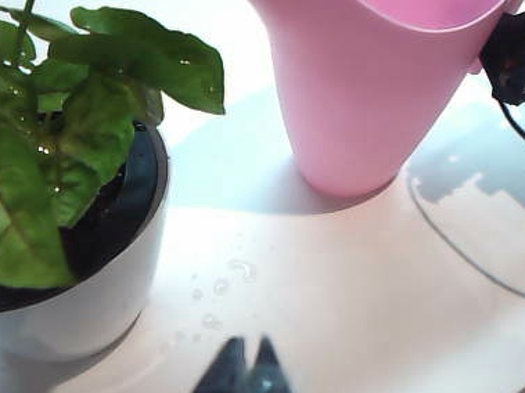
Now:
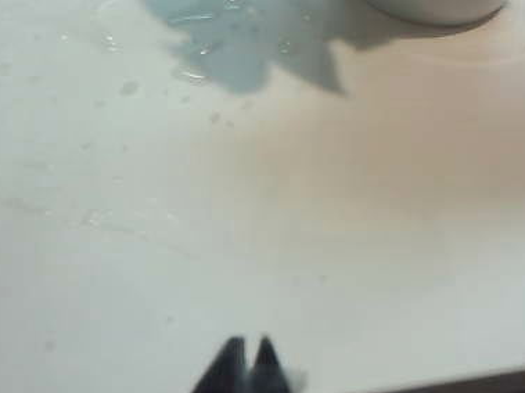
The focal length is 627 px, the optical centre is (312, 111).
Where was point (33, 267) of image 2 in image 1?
out of view
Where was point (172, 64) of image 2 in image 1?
out of view
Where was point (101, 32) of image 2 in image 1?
out of view
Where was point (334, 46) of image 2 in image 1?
out of view
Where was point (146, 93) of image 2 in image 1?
out of view
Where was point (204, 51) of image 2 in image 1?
out of view
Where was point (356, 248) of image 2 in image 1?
out of view
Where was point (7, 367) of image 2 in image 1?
out of view
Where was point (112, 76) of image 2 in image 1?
out of view
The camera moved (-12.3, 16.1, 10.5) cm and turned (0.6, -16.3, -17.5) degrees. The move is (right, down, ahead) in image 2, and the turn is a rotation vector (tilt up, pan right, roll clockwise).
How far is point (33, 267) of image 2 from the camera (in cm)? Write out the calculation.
In image 1: out of view, so can't triangulate
Depth by eye ≈ 19.9 cm
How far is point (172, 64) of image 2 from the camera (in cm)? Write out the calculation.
In image 1: out of view, so can't triangulate
Depth by eye ≈ 26.4 cm
